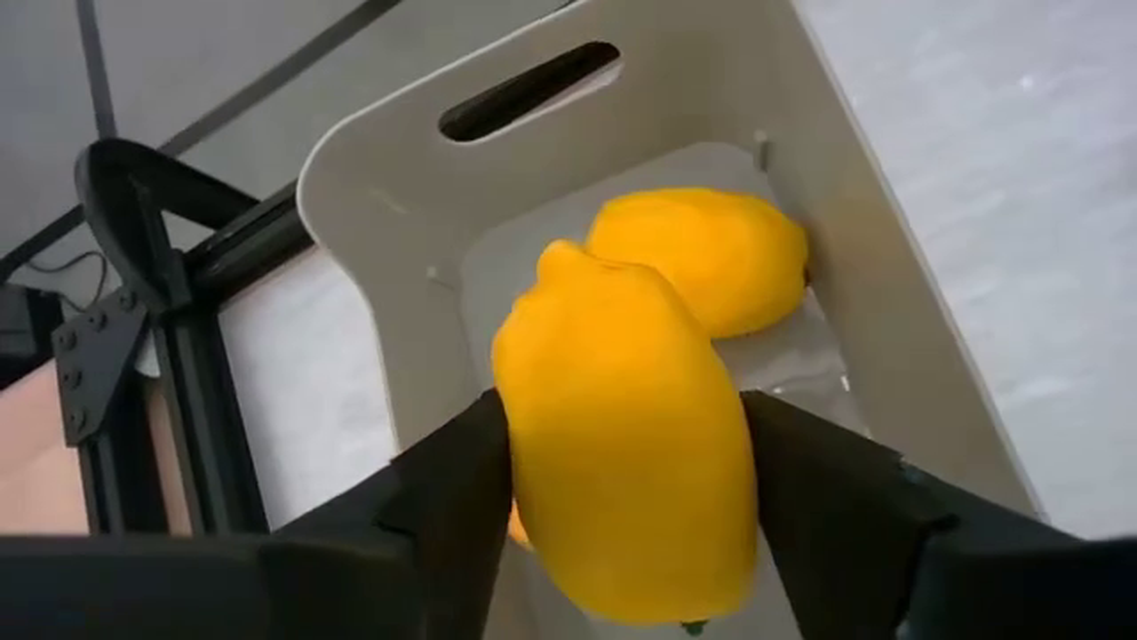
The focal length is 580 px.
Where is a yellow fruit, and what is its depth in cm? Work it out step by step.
Pixel: (629, 436)
Edges: (513, 450), (742, 410)
Size in pixels = sqrt((742 - 513)^2 + (450 - 410)^2) = 232 px
True size: about 3.7 cm
Depth = focal length * true size / size in pixels = 580 * 3.7 / 232 = 9.2 cm
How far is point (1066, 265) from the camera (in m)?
0.175
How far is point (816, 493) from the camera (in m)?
0.077
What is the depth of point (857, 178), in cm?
12.7
